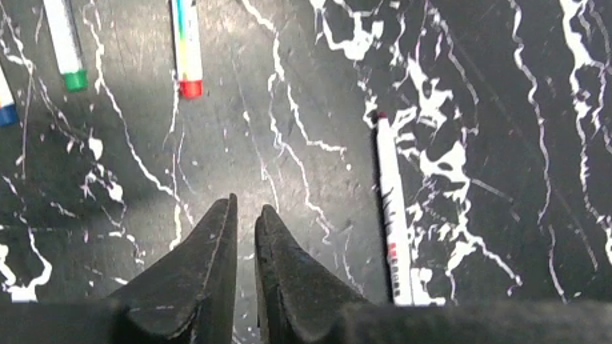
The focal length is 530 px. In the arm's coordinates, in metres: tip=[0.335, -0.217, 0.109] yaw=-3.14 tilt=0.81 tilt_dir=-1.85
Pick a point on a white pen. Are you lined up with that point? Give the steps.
White pen: at (388, 164)
Going straight down, the gripper lands at: (188, 167)
Error right in the image ≈ 0.099 m
Error up in the image ≈ 0.000 m
Image right, in the arm's axes = (cos(yaw), sin(yaw)) = (cos(-3.14), sin(-3.14)) = (-1.000, -0.002)
Image up, in the arm's axes = (-sin(yaw), cos(yaw)) = (0.002, -1.000)
Move = error right × image right + error up × image up = 0.099 × (-1.000, -0.002) + 0.000 × (0.002, -1.000) = (-0.099, 0.000) m
Target = tip + move = (0.335, -0.217) + (-0.099, 0.000) = (0.236, -0.217) m
Distance to move = √((-0.099)² + 0.000²) = 0.099 m
Lined up (within 0.02 m)? 0.099 ≥ 0.02, so no
